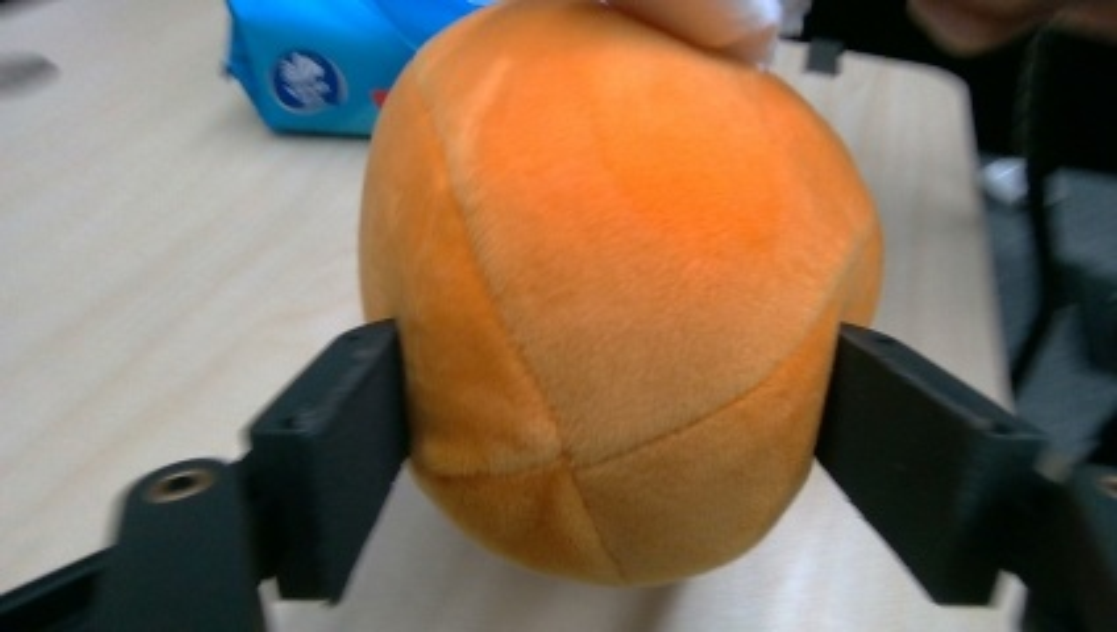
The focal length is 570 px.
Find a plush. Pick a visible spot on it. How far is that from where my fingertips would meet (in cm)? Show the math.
Where the fingertips would meet: pixel (607, 354), depth ≈ 11.4 cm
Plush: pixel (623, 230), depth ≈ 7.0 cm
Forward = object depth - fingertip depth = 7.0 - 11.4 = -4.4 cm
Right of the fingertips ≈ -0.2 cm
Down from the fingertips ≈ -1.8 cm
Distance = sqrt(forward^2 + right^2 + down^2) = sqrt((-4.4)^2 + (-0.2)^2 + (-1.8)^2) = 4.8 cm
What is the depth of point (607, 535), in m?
0.074
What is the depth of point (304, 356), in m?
0.200
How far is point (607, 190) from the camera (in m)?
0.070
